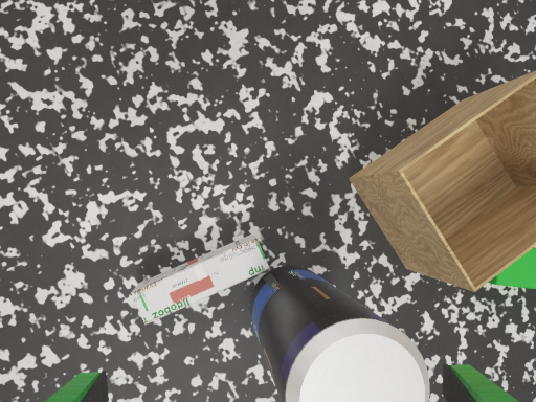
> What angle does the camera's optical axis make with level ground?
~82 deg
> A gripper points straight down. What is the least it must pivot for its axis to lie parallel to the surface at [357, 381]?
~90 deg
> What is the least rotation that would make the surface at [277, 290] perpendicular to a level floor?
~0 deg
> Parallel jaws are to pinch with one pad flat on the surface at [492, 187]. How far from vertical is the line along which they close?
~0 deg
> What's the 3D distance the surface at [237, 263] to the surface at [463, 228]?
~16 cm
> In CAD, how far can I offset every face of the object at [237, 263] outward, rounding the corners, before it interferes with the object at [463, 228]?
~8 cm
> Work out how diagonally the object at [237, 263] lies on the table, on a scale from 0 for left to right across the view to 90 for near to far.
~23 deg
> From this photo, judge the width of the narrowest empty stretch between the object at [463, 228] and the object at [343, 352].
~5 cm
